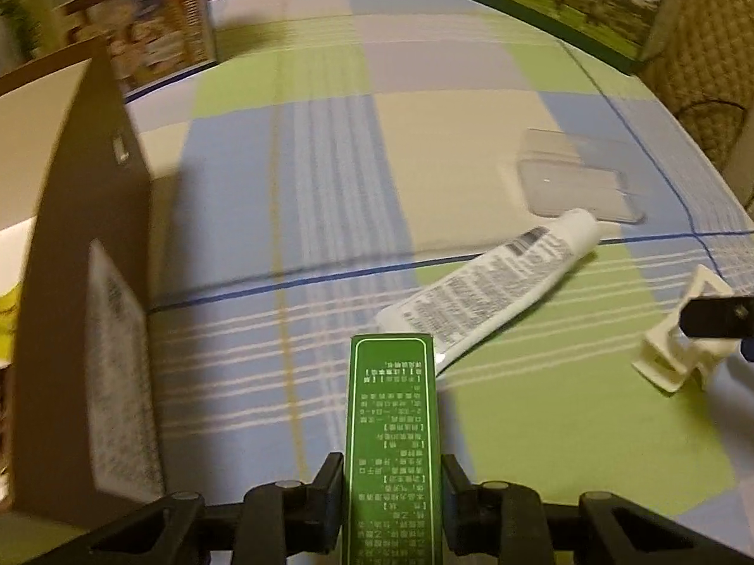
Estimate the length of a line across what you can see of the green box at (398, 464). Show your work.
Physical span ≈ 2.8 cm
Opposite edges: (344, 464), (440, 464)
Apparent span = 440 − 344 = 96 px
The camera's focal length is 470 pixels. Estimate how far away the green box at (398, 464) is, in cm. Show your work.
Depth = focal length × physical span / apparent span = 470 × 2.8 / 96 = 13.7 cm
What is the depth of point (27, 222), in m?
0.255
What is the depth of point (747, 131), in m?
0.649
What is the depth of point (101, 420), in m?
0.139
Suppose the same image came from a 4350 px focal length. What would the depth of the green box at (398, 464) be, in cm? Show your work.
Depth = focal length × physical span / apparent span = 4350 × 2.8 / 96 = 126.9 cm
